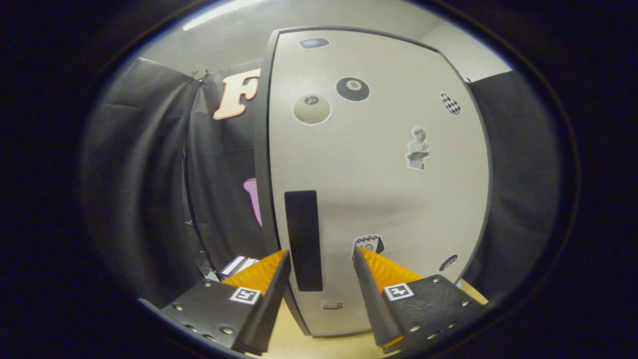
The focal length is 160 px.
Check whether the tall dark handle strip measures more than 5cm from side to side. Reply YES or NO.
NO
How much distance separates the camera from the tall dark handle strip, in cm? Use a full sentence.
As far as I can tell, the tall dark handle strip is 15.7cm from the camera.
